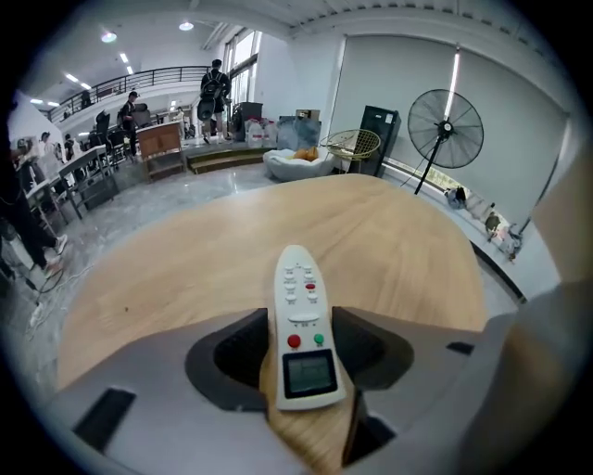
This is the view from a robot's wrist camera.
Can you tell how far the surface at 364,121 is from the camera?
Looks like 1.3 metres.
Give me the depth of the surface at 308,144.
It's roughly 2.0 metres from the lens.
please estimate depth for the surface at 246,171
1.8 metres from the camera.
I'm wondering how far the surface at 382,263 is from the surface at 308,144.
About 2.5 metres.
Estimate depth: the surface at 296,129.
The camera is 1.8 metres from the surface at 296,129.
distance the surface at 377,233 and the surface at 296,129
The distance is about 2.3 metres.
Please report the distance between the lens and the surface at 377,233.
0.2 metres from the camera.
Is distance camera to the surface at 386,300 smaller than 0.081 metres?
No.
